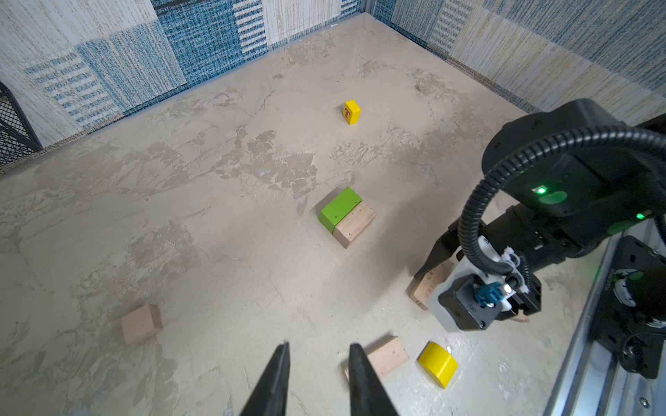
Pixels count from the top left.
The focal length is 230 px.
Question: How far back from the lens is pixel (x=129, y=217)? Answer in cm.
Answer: 33.8 cm

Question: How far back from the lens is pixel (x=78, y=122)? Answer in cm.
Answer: 40.5 cm

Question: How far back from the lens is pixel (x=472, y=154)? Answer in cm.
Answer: 44.8 cm

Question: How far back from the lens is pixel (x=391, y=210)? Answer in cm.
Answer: 37.7 cm

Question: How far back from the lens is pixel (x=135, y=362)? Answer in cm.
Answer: 26.2 cm

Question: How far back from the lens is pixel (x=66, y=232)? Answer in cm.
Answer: 32.2 cm

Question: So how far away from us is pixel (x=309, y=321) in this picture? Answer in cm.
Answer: 29.4 cm

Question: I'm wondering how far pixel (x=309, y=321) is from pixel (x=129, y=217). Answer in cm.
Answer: 29.0 cm

